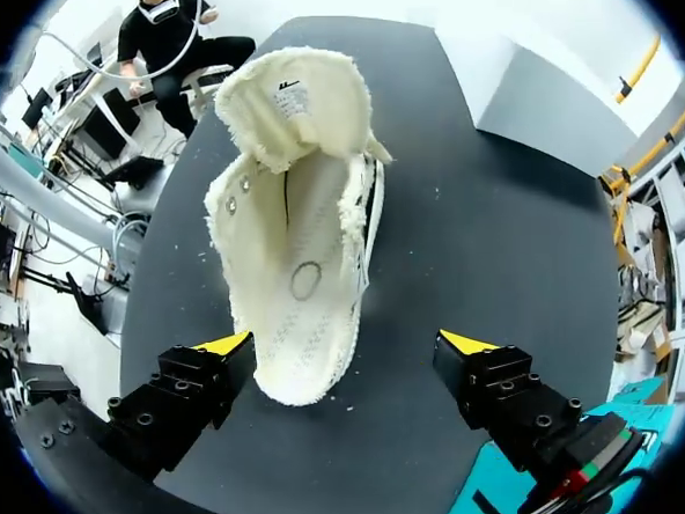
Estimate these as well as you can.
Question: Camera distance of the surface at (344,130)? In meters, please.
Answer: 0.135

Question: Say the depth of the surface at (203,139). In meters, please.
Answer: 0.257

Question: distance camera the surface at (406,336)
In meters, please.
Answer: 0.192

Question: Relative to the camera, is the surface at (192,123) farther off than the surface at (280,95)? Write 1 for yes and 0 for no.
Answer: 1

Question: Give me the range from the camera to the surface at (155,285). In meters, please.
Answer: 0.204

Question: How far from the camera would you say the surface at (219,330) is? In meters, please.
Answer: 0.193

